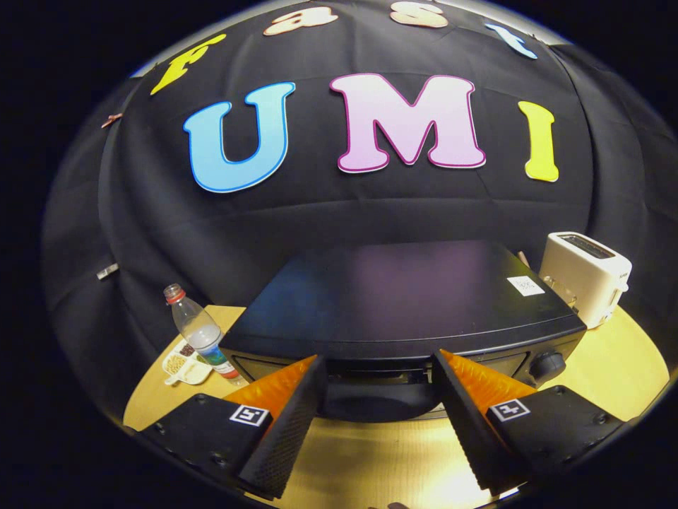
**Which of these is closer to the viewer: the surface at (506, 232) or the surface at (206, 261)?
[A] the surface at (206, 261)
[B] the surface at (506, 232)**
B

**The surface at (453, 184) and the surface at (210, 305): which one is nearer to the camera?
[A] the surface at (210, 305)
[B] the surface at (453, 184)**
B

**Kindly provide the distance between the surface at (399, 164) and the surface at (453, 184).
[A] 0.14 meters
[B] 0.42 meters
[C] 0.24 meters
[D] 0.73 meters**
A

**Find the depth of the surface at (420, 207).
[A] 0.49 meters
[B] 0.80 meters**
A

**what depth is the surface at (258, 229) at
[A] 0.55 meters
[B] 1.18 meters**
A

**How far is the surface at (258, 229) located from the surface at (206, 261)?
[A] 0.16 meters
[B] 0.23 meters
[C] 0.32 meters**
B

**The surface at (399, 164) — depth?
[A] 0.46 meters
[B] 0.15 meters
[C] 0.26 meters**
A

